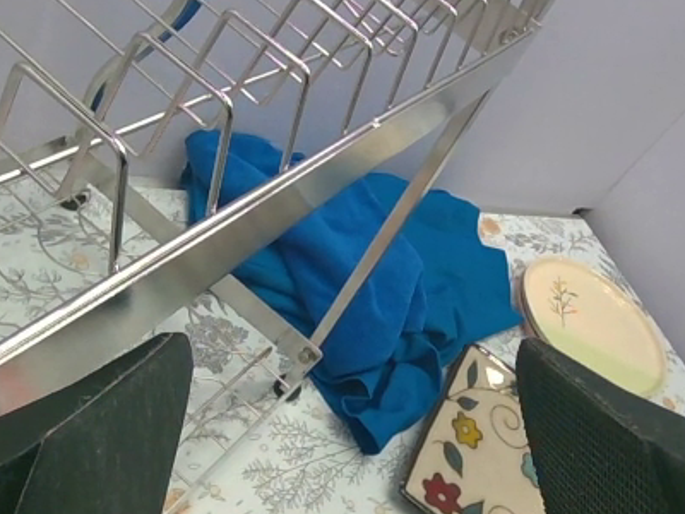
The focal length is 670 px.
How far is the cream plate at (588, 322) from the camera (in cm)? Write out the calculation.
Actual size ≈ 21.7 cm
Edges: (521, 276), (667, 365)
Size in the image = √((667 − 521)² + (365 − 276)²) = 171 px
Depth = focal length × actual size ÷ size in the image = 670 × 21.7 ÷ 171 = 85.0 cm
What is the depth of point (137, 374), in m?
0.117
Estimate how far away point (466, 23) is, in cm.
34.8
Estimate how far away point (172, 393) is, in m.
0.136
